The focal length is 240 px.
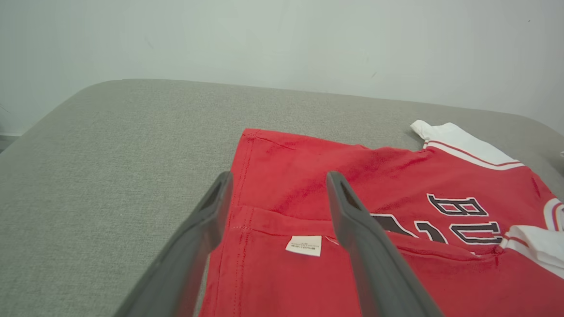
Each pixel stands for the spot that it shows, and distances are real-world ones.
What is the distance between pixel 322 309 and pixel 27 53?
82.2cm

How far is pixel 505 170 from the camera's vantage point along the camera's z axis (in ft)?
1.038

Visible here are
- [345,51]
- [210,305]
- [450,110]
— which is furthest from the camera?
[345,51]

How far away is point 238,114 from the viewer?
1.136 feet

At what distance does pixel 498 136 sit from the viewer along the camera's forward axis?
16.40 inches

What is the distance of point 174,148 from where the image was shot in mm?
275

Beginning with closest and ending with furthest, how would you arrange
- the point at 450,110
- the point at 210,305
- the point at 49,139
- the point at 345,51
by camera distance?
the point at 210,305
the point at 49,139
the point at 450,110
the point at 345,51

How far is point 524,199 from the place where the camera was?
0.908 feet

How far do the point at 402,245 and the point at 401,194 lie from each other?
0.063m

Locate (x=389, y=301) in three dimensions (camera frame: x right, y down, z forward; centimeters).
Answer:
(2.6, 3.5, 5.8)

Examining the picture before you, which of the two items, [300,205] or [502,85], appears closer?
[300,205]

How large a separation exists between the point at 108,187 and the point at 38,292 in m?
0.097

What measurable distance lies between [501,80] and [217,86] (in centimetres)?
81.8

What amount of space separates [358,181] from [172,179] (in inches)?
7.69

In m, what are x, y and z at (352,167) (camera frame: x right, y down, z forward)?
(0.075, 0.010, 0.258)

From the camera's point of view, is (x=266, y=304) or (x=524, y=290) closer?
(x=266, y=304)

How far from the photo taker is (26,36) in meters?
0.493

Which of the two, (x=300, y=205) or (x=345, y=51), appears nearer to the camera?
(x=300, y=205)

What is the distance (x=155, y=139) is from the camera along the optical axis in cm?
28.3

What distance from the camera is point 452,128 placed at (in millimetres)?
397

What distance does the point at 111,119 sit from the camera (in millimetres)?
311

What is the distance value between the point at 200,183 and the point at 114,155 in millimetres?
111

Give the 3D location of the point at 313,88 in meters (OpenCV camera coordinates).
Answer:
(0.084, -0.193, 0.649)
